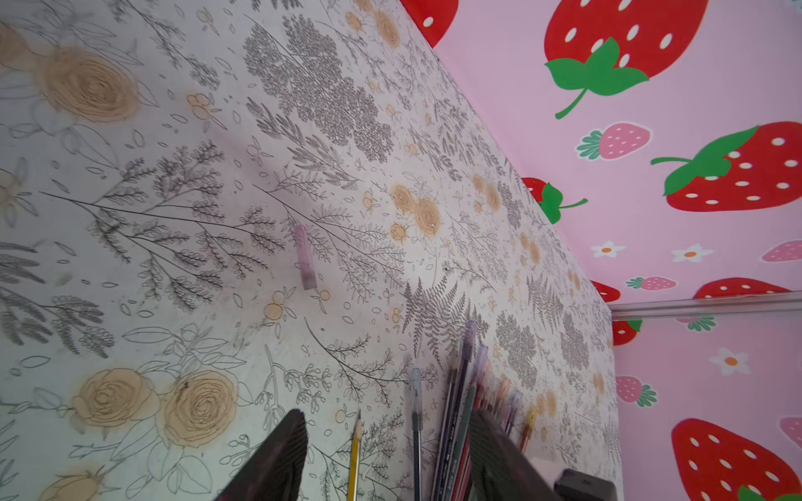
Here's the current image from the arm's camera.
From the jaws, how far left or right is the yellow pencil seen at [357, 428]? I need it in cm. 2.6 centimetres left, roughly.
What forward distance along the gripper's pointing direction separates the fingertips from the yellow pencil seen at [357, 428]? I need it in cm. It's 7.8 centimetres.
